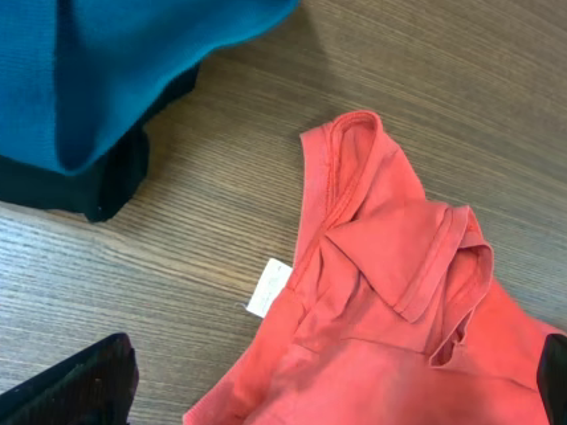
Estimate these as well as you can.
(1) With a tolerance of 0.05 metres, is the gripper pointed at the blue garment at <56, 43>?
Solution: nope
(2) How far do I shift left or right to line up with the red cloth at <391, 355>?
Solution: 0.028 metres to the right
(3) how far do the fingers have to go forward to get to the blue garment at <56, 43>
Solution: 0.084 metres
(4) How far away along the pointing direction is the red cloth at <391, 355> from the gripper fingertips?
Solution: 0.106 metres
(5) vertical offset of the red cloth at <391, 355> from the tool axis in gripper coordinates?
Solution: 0.108 metres down
